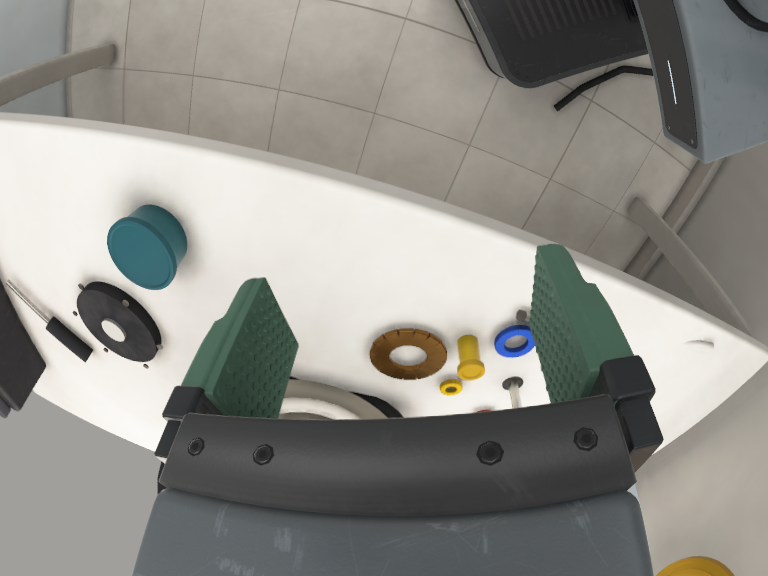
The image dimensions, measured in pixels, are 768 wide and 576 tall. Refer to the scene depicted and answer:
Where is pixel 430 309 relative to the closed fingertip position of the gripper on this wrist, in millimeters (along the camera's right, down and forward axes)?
(52, 22, 325)

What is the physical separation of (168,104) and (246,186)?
3.165ft

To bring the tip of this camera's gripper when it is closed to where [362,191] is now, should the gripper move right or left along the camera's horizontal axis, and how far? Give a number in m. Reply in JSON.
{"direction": "left", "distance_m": 0.029}

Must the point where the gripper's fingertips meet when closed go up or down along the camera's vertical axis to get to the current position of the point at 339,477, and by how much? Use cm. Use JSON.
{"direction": "down", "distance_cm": 2.9}

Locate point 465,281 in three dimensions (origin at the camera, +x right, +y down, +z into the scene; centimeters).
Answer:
(9.7, -0.8, 42.4)

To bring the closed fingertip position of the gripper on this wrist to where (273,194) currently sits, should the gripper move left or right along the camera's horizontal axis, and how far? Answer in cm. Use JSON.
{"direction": "left", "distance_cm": 12.4}

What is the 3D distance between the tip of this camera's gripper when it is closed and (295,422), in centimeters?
7.1

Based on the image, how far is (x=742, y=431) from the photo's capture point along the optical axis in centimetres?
59.6

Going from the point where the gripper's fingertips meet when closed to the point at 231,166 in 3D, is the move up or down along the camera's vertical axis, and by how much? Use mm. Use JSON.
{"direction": "up", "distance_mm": 133}

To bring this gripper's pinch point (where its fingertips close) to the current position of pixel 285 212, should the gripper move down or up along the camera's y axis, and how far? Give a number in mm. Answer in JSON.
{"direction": "up", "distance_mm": 87}

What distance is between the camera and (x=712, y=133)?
21.0cm

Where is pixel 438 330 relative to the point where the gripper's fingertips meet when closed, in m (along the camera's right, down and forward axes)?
(0.066, 0.052, 0.350)

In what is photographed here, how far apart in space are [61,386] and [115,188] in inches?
35.57

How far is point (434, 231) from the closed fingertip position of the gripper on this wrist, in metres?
0.264

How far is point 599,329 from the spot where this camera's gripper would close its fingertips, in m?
0.071

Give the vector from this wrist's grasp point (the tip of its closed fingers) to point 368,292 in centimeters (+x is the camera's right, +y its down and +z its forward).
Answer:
(-2.6, 0.1, 31.3)

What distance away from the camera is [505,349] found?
1.572ft

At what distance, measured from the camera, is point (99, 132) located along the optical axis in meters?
0.311

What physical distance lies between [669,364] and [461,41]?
93.0 centimetres

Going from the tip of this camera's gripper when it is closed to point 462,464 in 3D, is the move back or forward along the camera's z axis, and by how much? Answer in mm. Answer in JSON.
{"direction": "back", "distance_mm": 75}
